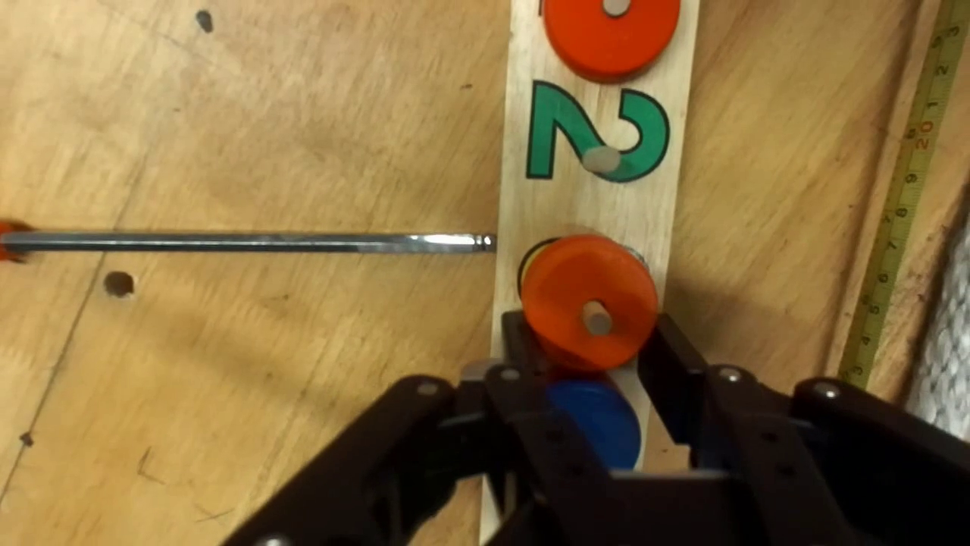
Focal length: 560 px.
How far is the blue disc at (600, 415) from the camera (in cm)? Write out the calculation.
Physical size ≈ 2.9 cm
Edges: (569, 379), (637, 458)
Apparent size = √((637 - 569)² + (458 - 379)²) = 104 px
Distance from the camera = focal length · physical size / apparent size = 560 · 2.9 / 104 = 15.6 cm
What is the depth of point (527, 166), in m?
0.168
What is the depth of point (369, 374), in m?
0.192
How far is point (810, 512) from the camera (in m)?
0.076
